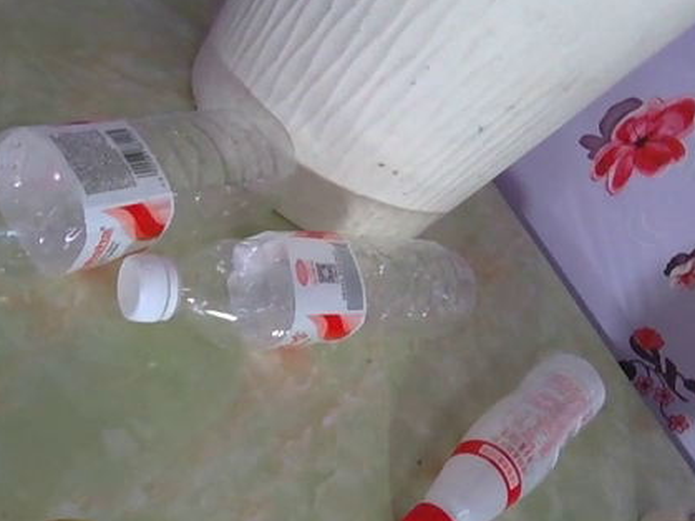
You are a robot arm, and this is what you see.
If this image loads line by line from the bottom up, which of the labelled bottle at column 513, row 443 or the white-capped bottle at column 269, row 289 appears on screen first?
The labelled bottle
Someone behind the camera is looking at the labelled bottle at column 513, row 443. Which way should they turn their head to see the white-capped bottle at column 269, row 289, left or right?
Left
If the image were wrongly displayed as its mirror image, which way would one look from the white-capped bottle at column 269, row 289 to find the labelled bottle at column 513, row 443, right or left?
Left
